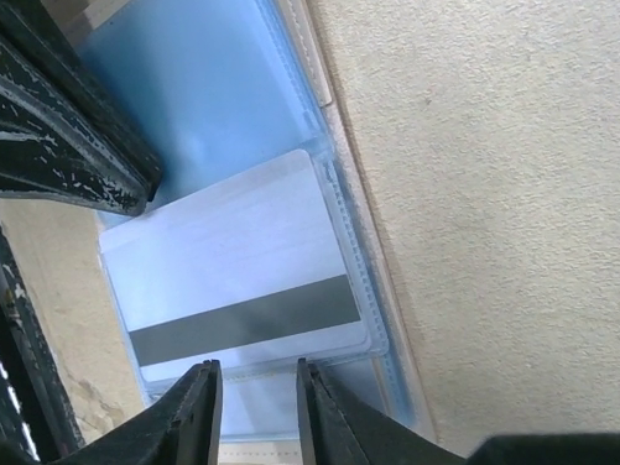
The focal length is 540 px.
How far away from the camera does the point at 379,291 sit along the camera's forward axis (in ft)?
0.480

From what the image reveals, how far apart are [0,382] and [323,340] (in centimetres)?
18.1

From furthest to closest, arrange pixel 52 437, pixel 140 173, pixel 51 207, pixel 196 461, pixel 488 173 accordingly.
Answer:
1. pixel 52 437
2. pixel 51 207
3. pixel 140 173
4. pixel 488 173
5. pixel 196 461

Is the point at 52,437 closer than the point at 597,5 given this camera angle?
No

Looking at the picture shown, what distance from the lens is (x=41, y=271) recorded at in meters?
0.217

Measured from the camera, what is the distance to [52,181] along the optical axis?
0.502ft

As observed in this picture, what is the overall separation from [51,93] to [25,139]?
0.016 metres

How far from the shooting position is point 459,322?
142mm

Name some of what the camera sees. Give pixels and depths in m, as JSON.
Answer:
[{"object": "still-pocketed card", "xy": [229, 262], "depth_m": 0.161}]

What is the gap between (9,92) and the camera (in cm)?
12.5

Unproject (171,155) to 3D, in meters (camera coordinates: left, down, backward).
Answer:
(0.044, -0.024, -0.167)

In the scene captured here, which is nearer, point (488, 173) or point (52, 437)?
point (488, 173)

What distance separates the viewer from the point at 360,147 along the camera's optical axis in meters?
0.146

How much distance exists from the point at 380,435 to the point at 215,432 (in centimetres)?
6.4

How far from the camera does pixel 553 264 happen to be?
130mm

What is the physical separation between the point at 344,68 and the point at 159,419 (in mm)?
99

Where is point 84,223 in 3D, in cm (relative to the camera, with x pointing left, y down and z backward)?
(8.6, -0.4, -19.9)

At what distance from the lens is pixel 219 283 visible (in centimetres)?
16.4
